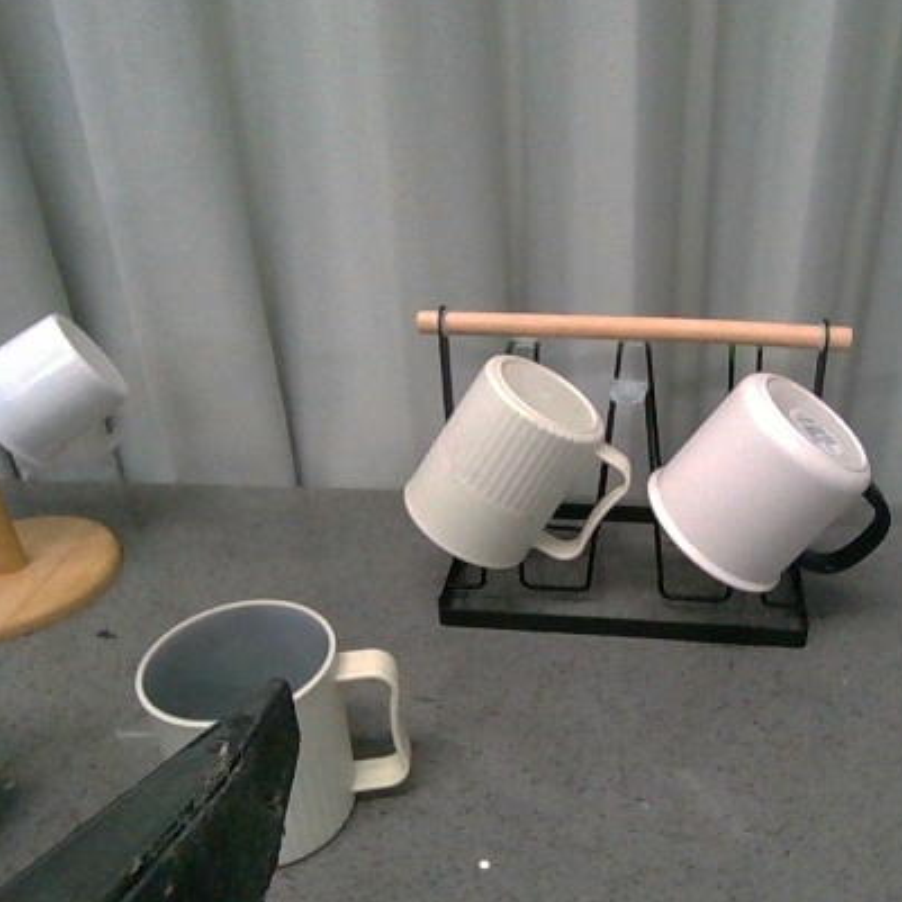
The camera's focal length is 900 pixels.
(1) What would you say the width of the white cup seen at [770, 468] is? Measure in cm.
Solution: 11.1 centimetres.
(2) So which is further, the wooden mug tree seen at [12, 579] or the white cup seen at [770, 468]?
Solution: The wooden mug tree.
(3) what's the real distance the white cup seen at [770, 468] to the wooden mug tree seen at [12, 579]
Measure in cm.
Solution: 49.3 centimetres.
